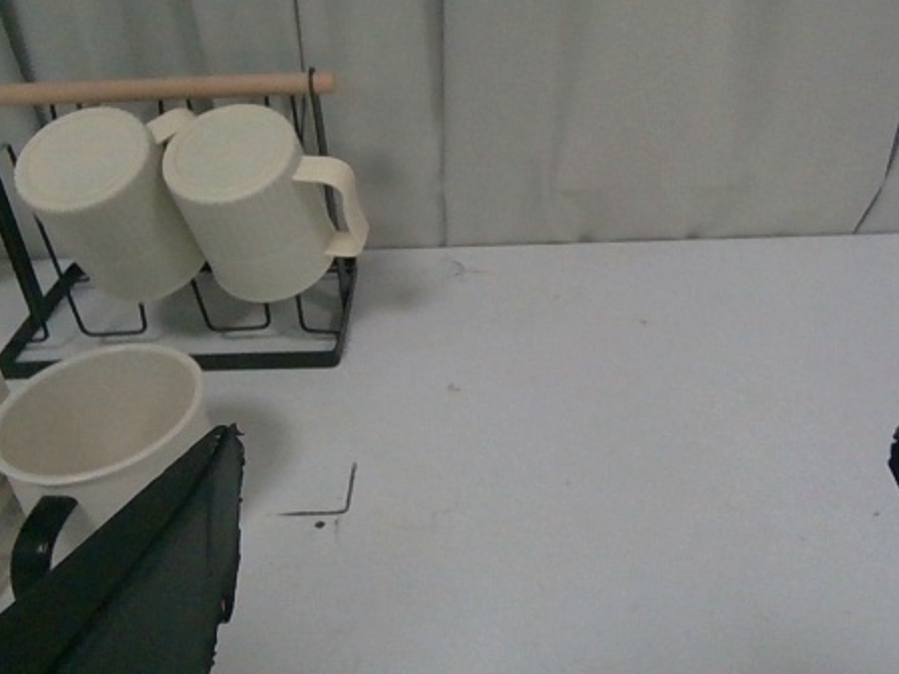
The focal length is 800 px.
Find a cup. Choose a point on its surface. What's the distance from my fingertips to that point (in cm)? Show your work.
Where the fingertips would meet: at (533, 429), depth ≈ 10.0 cm
Cup: at (243, 185), depth ≈ 42.7 cm
Forward = object depth - fingertip depth = 42.7 - 10.0 = 32.7 cm
Right of the fingertips ≈ -12.9 cm
Down from the fingertips ≈ -5.7 cm
Straight-line distance = √(forward² + right² + down²) = √(32.7² + (-12.9)² + (-5.7)²) = 35.6 cm
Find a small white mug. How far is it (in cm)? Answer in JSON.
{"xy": [105, 420], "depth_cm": 41.0}
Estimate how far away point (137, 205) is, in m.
0.436
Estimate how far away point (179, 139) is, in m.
0.447
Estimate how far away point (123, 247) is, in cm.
45.0
